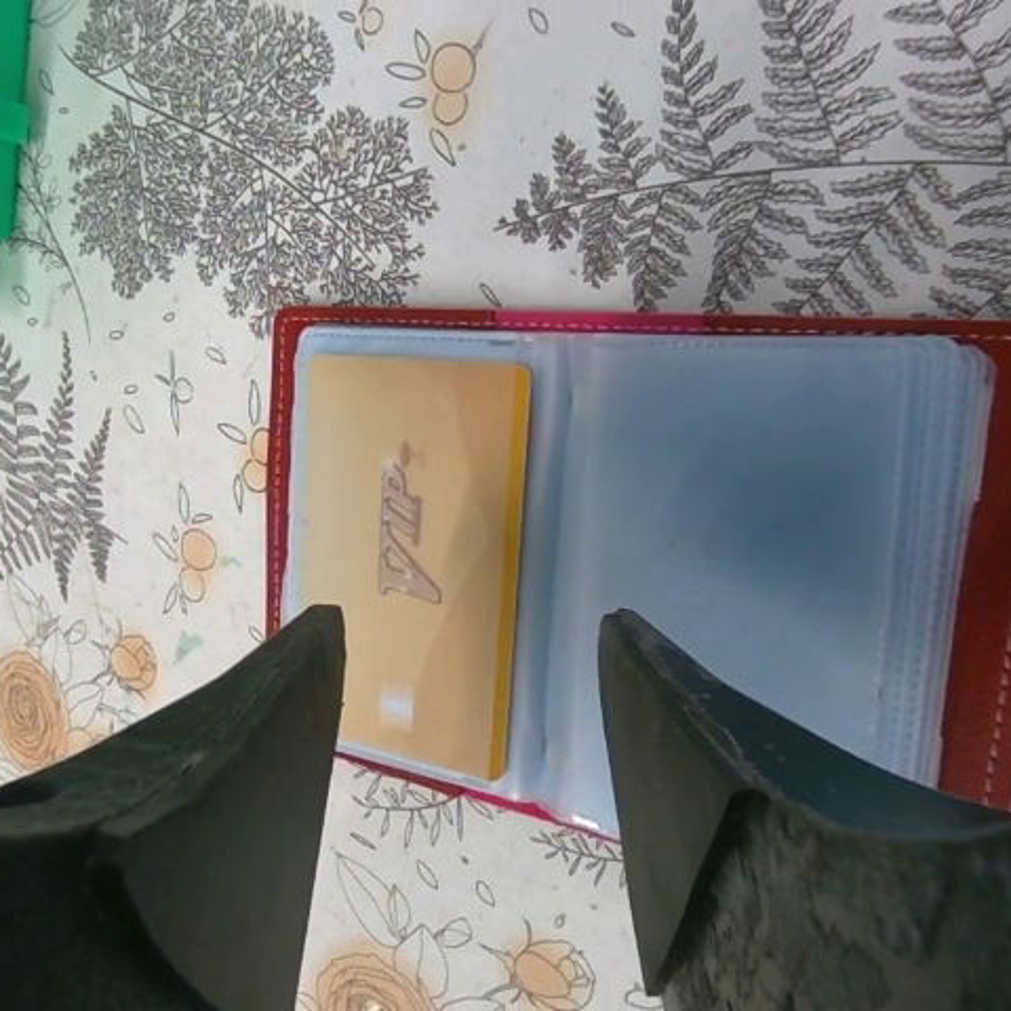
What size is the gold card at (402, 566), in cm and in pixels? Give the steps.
Physical size ≈ 8.6 cm
Endpoints: (390, 755), (416, 358)
Size in pixels = √((416 − 390)² + (755 − 358)²) = 398 px
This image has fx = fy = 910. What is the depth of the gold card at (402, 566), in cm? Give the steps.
Distance = focal length × physical size ÷ size in pixels = 910 × 8.6 ÷ 398 = 19.7 cm
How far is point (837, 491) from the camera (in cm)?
14.8
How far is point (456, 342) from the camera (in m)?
0.183
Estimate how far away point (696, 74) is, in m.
0.164
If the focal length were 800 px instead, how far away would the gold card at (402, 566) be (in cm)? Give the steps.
Distance = focal length × physical size ÷ size in pixels = 800 × 8.6 ÷ 398 = 17.3 cm
